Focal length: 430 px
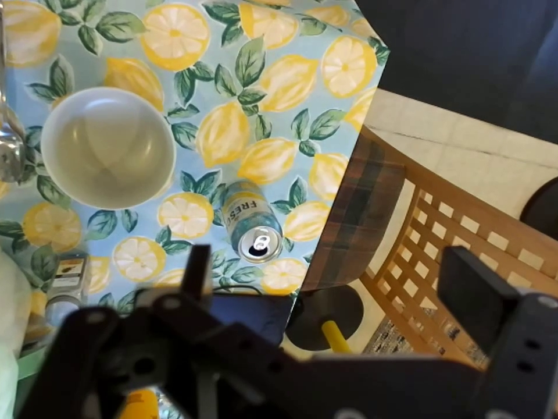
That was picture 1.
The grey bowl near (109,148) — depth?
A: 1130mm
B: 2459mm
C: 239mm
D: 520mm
D
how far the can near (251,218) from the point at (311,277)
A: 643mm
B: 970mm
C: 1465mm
A
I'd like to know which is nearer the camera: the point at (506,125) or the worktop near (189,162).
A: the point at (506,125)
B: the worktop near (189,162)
B
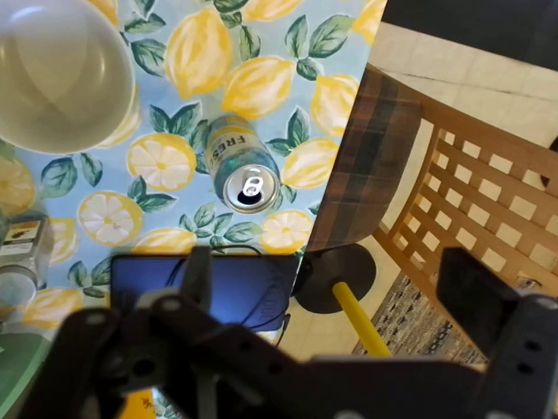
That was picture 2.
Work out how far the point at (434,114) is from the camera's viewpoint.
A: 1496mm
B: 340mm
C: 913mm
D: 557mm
C
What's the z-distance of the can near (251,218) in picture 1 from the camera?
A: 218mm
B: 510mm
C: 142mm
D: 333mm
B
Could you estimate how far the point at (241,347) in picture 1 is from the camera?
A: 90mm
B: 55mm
A
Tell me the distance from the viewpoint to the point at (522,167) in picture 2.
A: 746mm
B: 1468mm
A
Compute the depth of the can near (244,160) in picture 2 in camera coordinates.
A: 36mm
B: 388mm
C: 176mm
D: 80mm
B
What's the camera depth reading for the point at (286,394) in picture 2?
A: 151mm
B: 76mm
B
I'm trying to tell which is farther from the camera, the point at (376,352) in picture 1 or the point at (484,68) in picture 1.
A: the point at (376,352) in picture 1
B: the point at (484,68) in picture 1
A
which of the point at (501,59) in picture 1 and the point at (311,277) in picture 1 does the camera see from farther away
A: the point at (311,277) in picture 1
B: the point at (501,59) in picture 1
B
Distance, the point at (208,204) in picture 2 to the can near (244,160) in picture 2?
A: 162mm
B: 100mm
A
